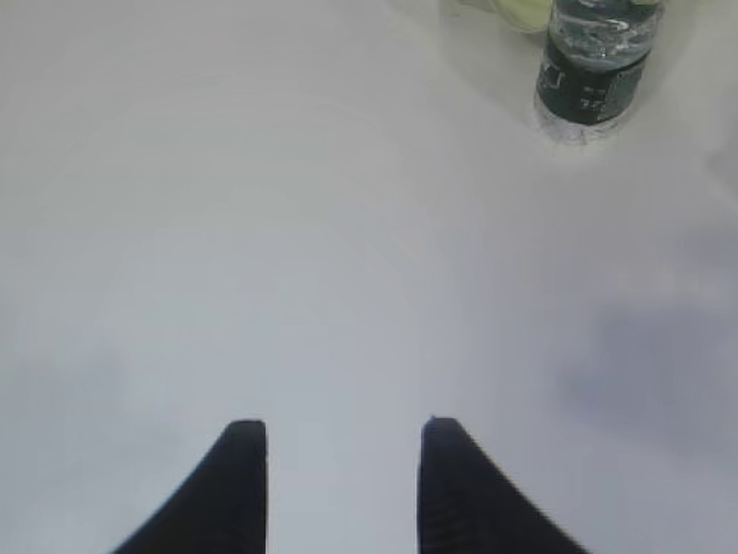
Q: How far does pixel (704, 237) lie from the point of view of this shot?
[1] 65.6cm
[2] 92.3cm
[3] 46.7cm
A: [3]
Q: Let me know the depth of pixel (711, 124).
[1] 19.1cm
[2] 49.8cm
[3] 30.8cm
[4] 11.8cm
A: [2]
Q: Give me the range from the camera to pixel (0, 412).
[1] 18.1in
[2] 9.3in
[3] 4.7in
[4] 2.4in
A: [1]
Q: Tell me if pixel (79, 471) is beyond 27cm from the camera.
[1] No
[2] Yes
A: [2]
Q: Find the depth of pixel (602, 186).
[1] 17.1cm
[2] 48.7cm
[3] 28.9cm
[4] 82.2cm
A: [2]
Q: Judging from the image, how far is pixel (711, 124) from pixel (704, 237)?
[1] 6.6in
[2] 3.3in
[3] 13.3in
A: [2]
